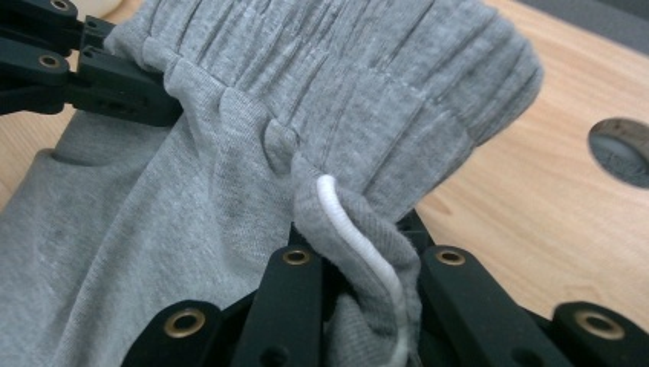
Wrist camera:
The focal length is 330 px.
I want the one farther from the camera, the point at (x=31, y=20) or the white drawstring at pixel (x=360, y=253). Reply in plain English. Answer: Probably the point at (x=31, y=20).
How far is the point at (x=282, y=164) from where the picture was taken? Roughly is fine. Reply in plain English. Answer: It's 4 inches away.
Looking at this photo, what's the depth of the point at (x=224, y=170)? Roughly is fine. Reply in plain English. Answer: The depth is 4 inches.
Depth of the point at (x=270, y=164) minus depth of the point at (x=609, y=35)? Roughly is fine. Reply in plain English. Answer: -38 inches, approximately.
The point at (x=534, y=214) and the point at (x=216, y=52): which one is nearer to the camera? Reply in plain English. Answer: The point at (x=216, y=52), it seems.
